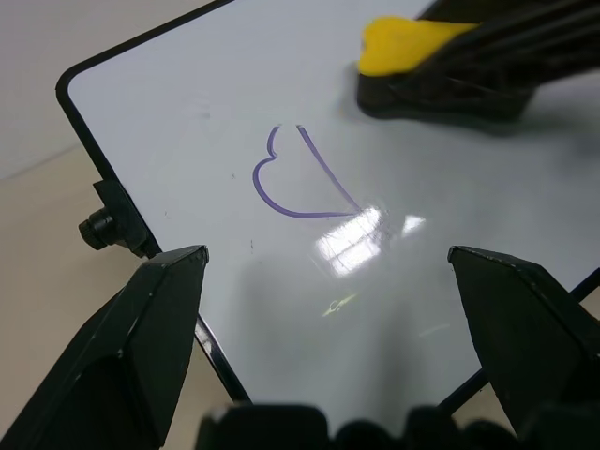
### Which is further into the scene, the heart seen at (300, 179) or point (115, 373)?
the heart seen at (300, 179)

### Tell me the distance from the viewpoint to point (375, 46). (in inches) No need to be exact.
6 in

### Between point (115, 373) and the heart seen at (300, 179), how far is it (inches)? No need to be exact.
4 in

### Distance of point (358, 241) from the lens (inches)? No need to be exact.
6 in

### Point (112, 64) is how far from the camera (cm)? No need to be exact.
17 cm

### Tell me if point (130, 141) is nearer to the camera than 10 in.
yes

